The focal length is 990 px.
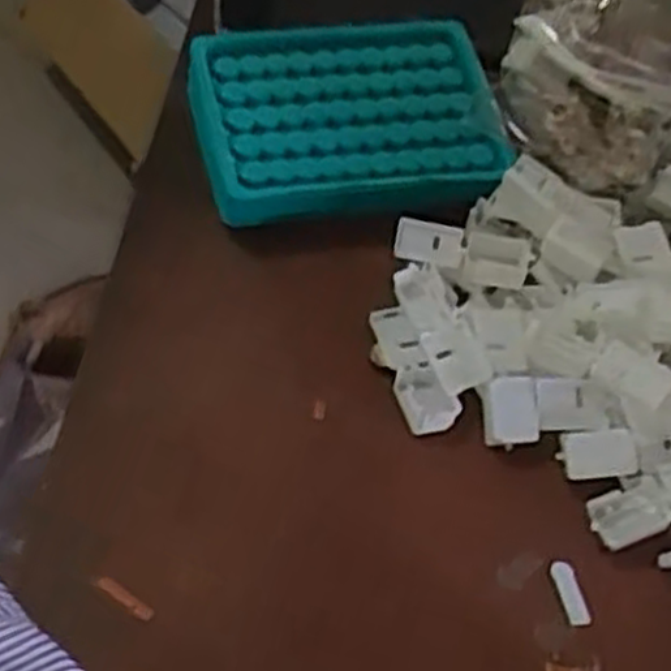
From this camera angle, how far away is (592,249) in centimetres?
40.1

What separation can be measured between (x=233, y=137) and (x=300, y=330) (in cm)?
9.2

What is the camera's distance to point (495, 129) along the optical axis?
46.4cm

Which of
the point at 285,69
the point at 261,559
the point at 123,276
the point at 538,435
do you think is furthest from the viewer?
the point at 285,69

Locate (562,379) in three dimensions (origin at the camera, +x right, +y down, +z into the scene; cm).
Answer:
(8.5, 1.7, 38.1)

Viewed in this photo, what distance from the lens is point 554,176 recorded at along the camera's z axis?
428mm

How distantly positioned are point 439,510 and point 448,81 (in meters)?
0.212

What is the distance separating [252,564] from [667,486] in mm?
153

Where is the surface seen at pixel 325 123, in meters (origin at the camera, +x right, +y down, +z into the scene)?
(-0.005, -0.094, 0.449)

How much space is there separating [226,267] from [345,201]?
5.8 centimetres

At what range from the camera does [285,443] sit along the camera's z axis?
0.375 m

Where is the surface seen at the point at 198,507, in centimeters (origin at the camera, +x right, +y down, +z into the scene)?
(-5.0, 6.2, 35.3)

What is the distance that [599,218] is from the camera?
414 mm

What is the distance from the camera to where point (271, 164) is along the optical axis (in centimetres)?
42.8

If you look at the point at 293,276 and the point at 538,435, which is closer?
the point at 538,435

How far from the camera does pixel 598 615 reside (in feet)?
1.151

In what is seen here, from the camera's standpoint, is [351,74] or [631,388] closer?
[631,388]

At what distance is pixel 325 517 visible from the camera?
35.7 cm

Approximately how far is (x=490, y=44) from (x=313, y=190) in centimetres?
17.2

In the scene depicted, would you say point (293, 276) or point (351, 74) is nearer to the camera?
point (293, 276)

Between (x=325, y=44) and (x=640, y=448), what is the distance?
23.2 centimetres

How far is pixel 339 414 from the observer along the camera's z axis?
387 mm

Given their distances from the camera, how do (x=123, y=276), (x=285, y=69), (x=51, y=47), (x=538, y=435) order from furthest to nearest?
(x=51, y=47) → (x=285, y=69) → (x=123, y=276) → (x=538, y=435)
